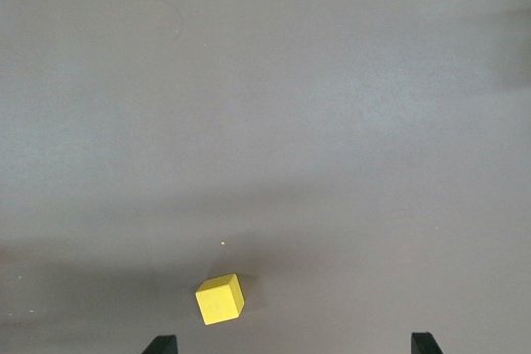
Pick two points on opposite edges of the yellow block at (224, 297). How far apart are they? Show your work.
Actual span: about 5.9 cm
Opposite edges: (198, 304), (241, 293)
Span in the image = sqrt((241 - 198)^2 + (304 - 293)^2) = 44 px
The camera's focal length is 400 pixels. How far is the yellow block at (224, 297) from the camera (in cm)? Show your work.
Depth = focal length * actual span / span in the image = 400 * 5.9 / 44 = 53.6 cm
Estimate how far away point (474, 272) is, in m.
0.58
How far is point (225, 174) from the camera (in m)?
0.56
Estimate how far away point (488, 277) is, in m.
0.58
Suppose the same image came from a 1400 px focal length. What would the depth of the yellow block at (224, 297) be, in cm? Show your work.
Depth = focal length * actual span / span in the image = 1400 * 5.9 / 44 = 187.7 cm
